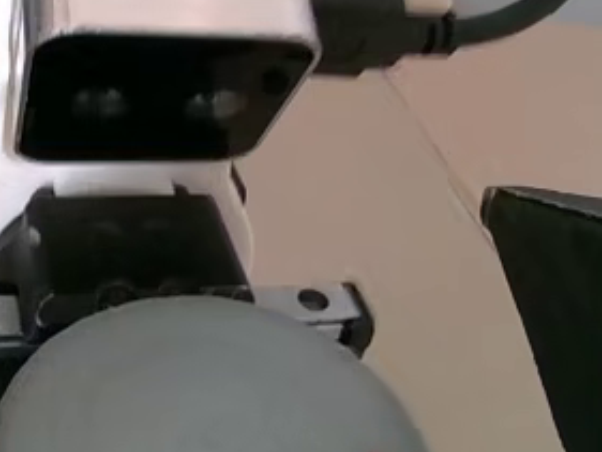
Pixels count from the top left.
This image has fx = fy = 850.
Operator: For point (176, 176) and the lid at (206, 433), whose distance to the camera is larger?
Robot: point (176, 176)
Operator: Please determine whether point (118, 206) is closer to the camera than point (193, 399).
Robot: no
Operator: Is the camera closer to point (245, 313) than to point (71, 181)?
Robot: yes
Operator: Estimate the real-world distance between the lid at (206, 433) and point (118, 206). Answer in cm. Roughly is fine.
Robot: 6
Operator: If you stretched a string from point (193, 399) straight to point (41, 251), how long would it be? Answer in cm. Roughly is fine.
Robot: 5
